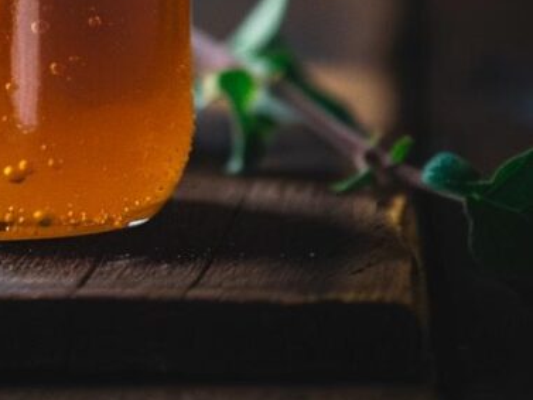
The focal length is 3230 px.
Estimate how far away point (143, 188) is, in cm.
54.8
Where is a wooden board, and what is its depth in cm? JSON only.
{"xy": [38, 296], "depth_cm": 51.5}
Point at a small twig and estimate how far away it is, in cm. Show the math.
Location: (315, 118)
Opposite edges: (191, 37), (455, 195)
Apparent size = √((455 − 191)² + (195 − 37)²) = 308 px
Actual size ≈ 5.7 cm
Distance = focal length × actual size / apparent size = 3230 × 5.7 / 308 = 59.8 cm
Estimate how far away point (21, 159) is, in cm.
53.8
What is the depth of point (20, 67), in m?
0.536
